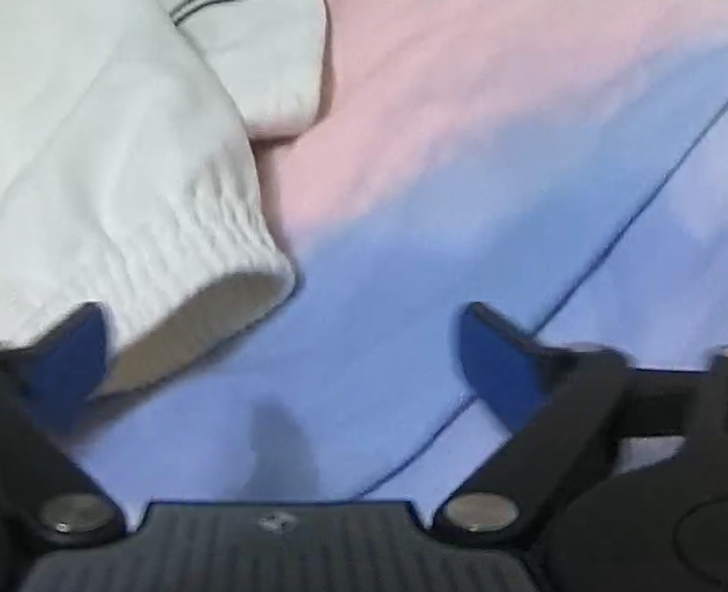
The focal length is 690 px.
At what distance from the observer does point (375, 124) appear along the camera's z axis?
0.32 metres

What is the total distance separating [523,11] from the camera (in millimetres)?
324

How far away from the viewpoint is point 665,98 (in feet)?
0.82

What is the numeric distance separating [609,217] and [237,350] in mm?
141

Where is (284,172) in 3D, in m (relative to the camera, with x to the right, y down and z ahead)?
(-0.037, -0.058, 0.323)

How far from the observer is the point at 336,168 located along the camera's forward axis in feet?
1.02

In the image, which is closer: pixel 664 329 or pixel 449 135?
pixel 664 329

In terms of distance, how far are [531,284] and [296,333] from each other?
8.7 cm

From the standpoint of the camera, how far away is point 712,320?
18.7cm

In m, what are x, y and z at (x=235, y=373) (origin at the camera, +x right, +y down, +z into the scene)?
(-0.047, 0.029, 0.253)

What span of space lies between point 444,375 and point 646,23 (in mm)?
189

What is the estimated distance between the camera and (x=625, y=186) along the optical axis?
23.2 cm

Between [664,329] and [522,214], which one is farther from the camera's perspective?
[522,214]

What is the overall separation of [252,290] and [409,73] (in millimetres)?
147

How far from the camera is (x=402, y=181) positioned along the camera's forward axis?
28.6 cm

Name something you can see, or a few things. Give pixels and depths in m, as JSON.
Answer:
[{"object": "bedspread", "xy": [596, 85], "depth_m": 0.271}]

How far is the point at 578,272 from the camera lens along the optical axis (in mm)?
217
